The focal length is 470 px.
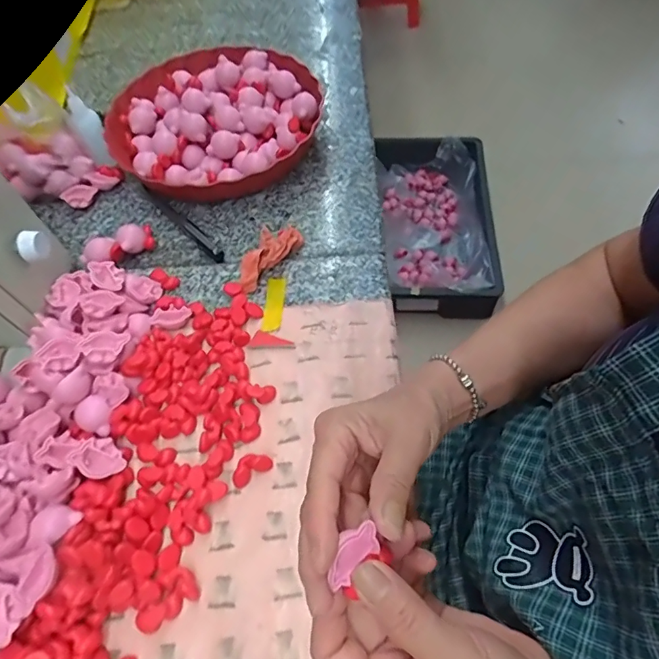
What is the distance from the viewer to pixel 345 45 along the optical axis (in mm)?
687

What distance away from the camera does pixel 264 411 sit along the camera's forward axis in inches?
14.97

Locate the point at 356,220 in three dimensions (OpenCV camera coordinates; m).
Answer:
(0.029, -0.118, 0.503)

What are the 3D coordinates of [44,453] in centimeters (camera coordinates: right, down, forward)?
(-20.9, 9.1, 34.1)

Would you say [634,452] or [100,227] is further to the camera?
[100,227]

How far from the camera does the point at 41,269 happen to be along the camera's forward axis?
43.1 centimetres

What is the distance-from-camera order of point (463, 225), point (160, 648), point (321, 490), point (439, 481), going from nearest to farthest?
point (321, 490) → point (160, 648) → point (439, 481) → point (463, 225)

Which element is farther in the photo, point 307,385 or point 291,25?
point 291,25

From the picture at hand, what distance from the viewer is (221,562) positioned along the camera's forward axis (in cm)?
32.5

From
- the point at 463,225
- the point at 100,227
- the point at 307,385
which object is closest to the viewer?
the point at 307,385

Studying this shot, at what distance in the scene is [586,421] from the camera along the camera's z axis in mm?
233

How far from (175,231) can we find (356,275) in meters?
0.21

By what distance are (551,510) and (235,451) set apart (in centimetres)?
22.5

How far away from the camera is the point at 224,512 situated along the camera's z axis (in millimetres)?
343

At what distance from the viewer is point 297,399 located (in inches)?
15.04

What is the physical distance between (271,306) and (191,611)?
247 millimetres

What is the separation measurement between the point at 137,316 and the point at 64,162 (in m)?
0.26

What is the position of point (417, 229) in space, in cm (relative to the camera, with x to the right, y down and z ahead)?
(27.2, -30.8, 144.0)

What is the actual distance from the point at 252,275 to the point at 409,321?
0.88 meters

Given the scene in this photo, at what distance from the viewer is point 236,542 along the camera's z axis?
33.1 cm

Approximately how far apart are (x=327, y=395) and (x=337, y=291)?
4.41 inches

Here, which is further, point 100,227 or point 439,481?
point 100,227

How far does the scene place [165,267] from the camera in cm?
48.3
